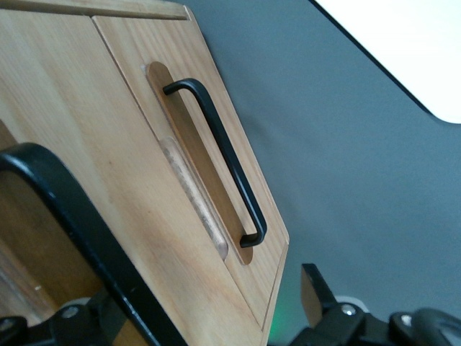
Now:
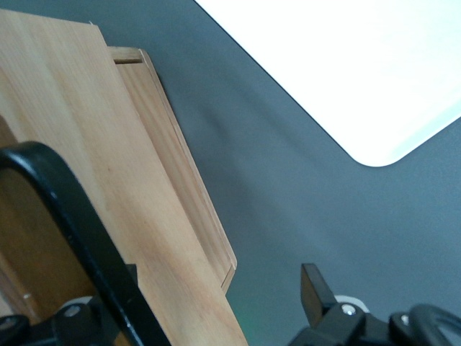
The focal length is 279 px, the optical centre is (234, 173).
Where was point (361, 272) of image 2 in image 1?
[431, 242]
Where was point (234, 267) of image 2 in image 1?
[287, 242]
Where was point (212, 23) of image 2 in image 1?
out of view
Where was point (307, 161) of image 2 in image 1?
[375, 121]
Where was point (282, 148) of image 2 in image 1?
[347, 109]
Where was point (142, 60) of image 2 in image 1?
[187, 18]
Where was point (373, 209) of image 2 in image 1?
[452, 172]
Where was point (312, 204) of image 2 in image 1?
[379, 170]
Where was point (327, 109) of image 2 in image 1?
[405, 59]
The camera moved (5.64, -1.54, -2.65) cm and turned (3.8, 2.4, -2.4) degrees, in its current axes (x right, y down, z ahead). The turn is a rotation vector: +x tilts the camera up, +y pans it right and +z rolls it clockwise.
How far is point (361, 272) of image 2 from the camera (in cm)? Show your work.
Same point in image 1: (431, 242)
Lens distortion: small
Without the rotation = (431, 242) rotated by (-3.8, -2.4, 2.4) degrees = (414, 268)
Parallax in x = 414 - 361 = 53 px
Pixels from centre = 414 - 234 = 180 px
Depth = (focal length × move right - pixels from centre × move ahead) / parallax = (279 × 5.64 - 180 × (-2.65)) / 53 = (1573.56 - (-477)) / 53 = 2050.56 / 53 = 38.7 cm
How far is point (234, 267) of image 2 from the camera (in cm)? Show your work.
Same point in image 1: (287, 242)
Lens distortion: small
Without the rotation = (287, 242) rotated by (-3.8, -2.4, 2.4) degrees = (273, 263)
Parallax in x = 273 - 234 = 39 px
Pixels from centre = 273 - 234 = 39 px
Depth = (focal length × move right - pixels from centre × move ahead) / parallax = (279 × 5.64 - 39 × (-2.65)) / 39 = (1573.56 - (-103.35)) / 39 = 1676.91 / 39 = 43.0 cm
